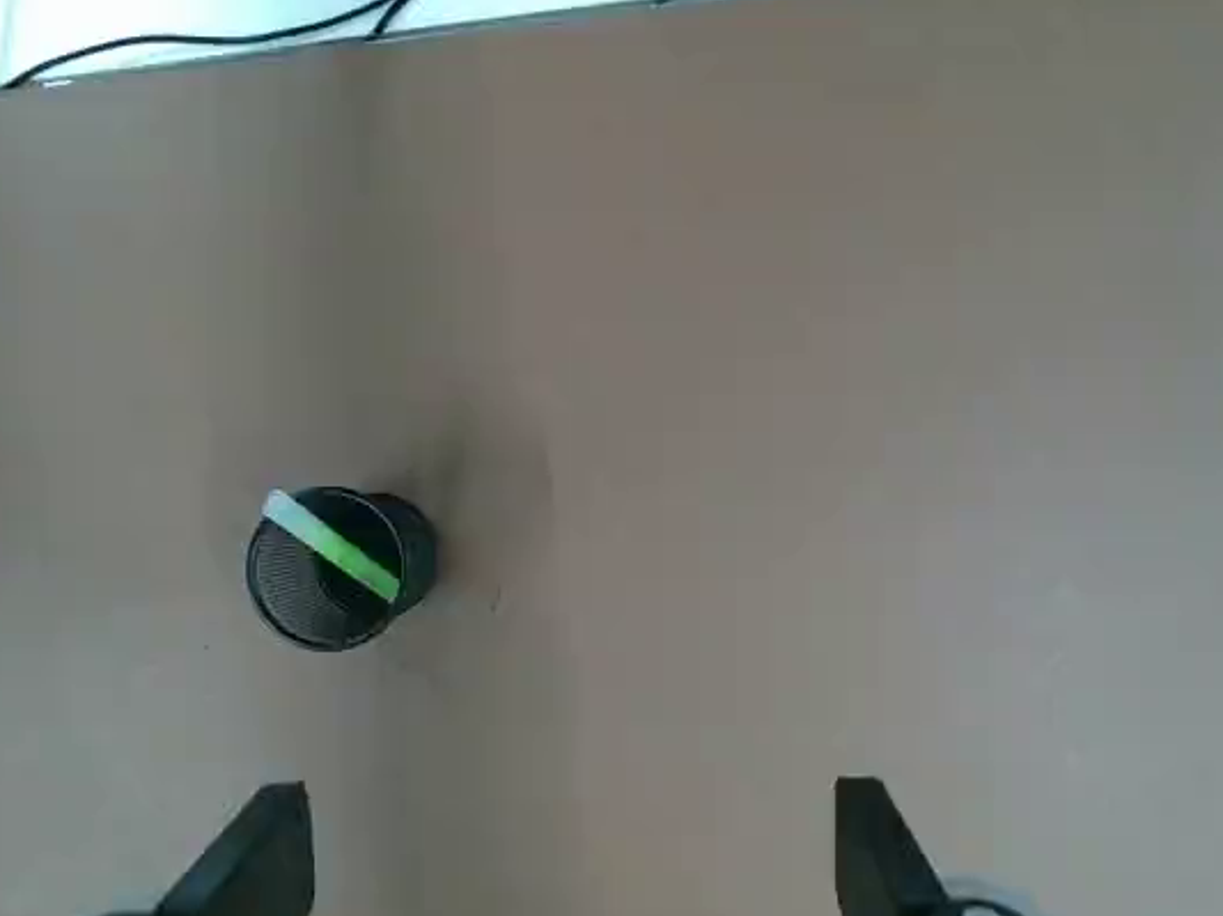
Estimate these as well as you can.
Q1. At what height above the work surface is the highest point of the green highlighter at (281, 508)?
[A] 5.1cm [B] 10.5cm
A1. B

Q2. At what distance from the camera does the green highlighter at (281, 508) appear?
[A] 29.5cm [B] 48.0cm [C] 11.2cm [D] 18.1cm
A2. B

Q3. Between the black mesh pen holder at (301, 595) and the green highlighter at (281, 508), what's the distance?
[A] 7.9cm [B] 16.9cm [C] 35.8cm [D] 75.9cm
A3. A

